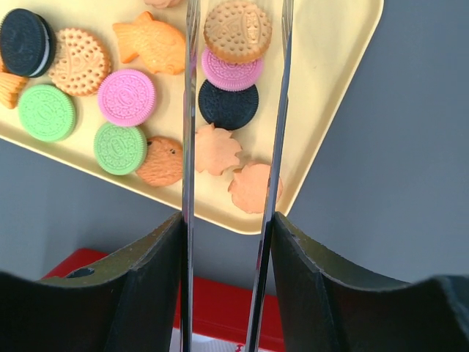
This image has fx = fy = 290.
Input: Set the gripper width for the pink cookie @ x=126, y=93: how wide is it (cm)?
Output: 4.3 centimetres
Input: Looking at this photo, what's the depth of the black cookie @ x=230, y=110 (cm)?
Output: 21.9 centimetres
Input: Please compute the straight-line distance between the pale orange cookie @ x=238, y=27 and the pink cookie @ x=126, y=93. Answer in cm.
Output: 9.5 centimetres
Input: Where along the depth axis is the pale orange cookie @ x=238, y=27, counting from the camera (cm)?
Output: 19.8 centimetres
